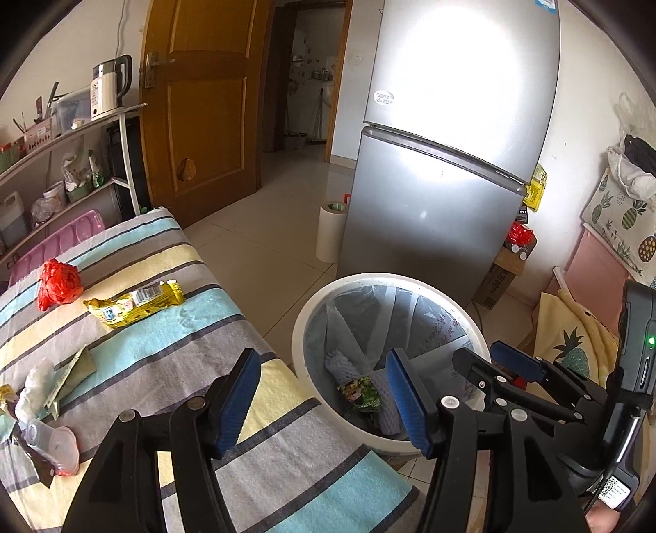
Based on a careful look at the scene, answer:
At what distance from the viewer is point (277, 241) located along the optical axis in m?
1.20

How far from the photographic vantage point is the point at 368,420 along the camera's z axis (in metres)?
0.38

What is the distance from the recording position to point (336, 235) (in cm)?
100.2

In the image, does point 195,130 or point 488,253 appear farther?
point 195,130

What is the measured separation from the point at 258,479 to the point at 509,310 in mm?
1298

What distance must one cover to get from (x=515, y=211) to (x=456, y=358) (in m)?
0.56

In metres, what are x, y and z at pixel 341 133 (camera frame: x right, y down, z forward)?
(0.164, -1.508, 2.147)

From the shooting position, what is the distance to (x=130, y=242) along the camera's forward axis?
280 millimetres

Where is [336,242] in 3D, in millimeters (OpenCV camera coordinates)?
(49, -182, 1031)

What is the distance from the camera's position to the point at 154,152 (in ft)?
2.71

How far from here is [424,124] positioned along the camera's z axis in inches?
19.52

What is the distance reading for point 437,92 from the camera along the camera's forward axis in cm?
42.7

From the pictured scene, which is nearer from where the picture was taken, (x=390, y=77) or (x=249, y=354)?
(x=249, y=354)

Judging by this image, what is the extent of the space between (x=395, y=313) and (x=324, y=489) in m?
0.29

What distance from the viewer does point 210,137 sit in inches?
41.73

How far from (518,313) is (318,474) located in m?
1.30

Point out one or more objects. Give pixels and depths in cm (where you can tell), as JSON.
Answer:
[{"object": "silver fridge", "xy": [451, 156], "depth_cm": 50.5}, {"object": "yellow wrapper", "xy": [135, 303], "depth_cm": 17.8}, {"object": "wooden door", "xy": [201, 94], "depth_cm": 84.8}, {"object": "striped table", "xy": [164, 340], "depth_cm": 18.3}, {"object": "red crumpled bag", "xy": [58, 283]}, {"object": "white paper roll", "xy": [330, 231], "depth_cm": 99.7}]

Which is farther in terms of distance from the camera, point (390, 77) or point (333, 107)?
point (333, 107)
